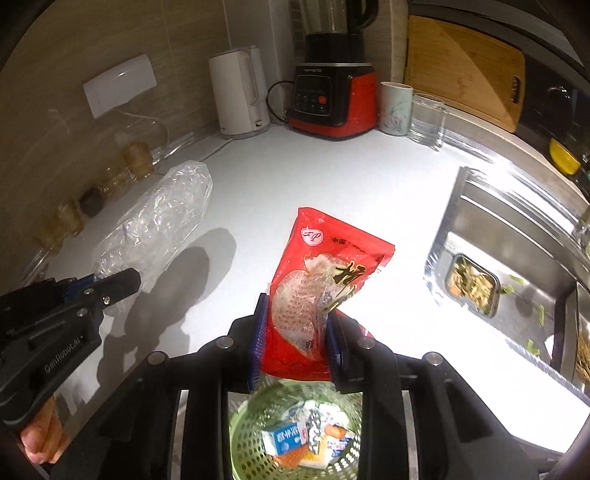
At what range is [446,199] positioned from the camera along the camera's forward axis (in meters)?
0.33

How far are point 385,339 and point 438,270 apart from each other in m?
0.12

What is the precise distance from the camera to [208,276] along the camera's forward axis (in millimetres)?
272

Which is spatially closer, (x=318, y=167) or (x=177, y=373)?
(x=177, y=373)

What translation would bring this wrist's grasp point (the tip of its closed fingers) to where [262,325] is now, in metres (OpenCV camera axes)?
(-0.014, -0.001, -0.037)

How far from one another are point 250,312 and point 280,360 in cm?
13.2

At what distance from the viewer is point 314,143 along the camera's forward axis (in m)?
0.50

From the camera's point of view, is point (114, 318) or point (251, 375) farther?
point (114, 318)

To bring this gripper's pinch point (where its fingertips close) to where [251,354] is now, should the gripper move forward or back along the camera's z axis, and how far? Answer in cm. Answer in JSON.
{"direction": "back", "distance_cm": 5.7}

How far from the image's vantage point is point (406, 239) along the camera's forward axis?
28.0 centimetres

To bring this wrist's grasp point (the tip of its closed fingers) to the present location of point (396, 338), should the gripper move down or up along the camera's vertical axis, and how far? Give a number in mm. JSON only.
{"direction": "down", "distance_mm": 60}

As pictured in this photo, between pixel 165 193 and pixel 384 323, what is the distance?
0.767 ft

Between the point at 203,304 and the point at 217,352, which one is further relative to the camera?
the point at 203,304

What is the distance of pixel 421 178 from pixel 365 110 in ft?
0.78

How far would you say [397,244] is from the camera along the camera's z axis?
0.907 feet

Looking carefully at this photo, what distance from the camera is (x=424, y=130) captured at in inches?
18.15

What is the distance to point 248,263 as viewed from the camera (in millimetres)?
280

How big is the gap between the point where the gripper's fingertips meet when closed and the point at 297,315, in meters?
0.02

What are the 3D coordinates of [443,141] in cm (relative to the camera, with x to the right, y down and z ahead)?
(41.3, -28.0, 48.5)

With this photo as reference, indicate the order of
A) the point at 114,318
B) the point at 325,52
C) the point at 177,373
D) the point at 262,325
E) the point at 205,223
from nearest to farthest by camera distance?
the point at 177,373, the point at 262,325, the point at 114,318, the point at 205,223, the point at 325,52

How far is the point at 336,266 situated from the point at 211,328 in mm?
170

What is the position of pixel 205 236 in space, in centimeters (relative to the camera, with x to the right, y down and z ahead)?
(-13.1, -0.9, 32.0)

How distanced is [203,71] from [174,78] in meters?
0.10

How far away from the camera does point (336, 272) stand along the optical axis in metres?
0.12

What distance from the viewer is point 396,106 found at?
1.465ft

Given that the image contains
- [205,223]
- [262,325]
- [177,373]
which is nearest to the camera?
[177,373]

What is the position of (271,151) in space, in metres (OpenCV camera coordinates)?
(-0.052, -0.209, 0.488)
